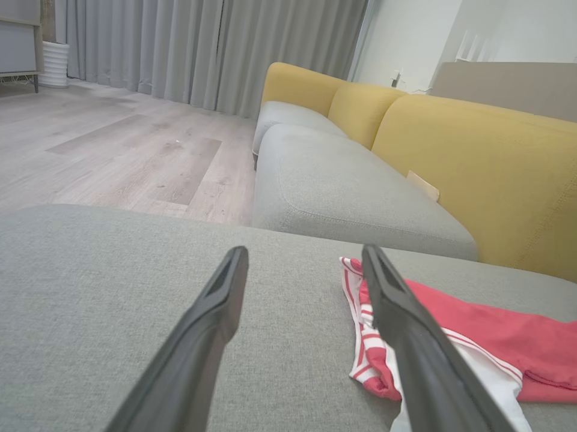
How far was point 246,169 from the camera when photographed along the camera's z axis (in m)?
1.878

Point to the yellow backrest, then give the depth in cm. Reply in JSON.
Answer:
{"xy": [512, 180], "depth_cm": 73.7}

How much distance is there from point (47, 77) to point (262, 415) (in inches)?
135.43

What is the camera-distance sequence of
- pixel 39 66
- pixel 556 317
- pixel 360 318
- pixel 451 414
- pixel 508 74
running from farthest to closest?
pixel 39 66 > pixel 508 74 > pixel 556 317 > pixel 360 318 > pixel 451 414

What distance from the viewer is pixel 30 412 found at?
16.8cm

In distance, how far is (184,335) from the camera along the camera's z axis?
2.68 inches

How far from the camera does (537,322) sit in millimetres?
320

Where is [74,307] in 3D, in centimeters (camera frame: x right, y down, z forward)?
(-17.8, 7.6, 24.4)

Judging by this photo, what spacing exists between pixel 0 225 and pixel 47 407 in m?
0.269

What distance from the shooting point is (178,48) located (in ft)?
10.787

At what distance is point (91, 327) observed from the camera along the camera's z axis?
0.749ft

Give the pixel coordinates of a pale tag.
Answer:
[421,184]

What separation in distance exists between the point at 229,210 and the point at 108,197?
46.8 centimetres

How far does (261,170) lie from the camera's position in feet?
3.682

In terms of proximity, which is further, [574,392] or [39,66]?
[39,66]

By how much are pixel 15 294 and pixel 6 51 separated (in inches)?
104.79

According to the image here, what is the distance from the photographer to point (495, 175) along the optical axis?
796 mm

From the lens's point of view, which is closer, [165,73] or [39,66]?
[39,66]

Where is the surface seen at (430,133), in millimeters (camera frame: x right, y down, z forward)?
(567, -332, 1158)
